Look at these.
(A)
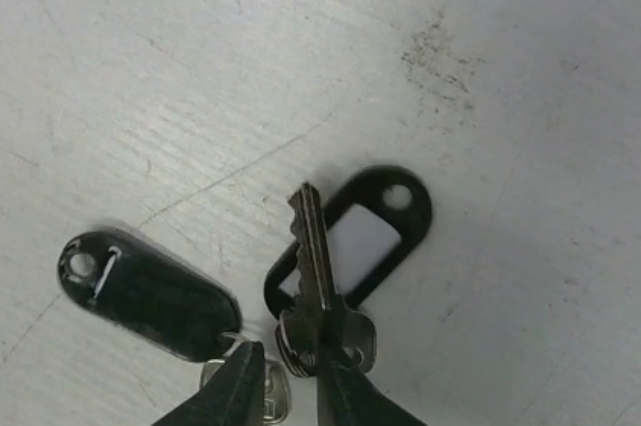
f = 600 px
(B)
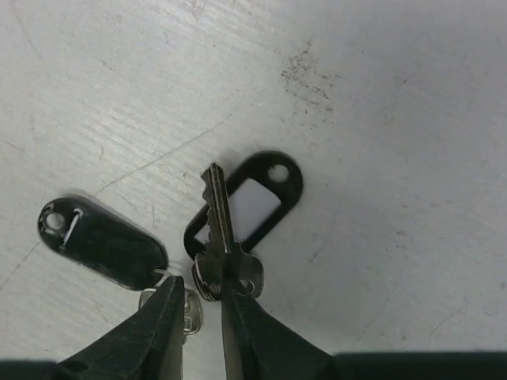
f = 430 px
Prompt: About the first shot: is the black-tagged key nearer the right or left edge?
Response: left

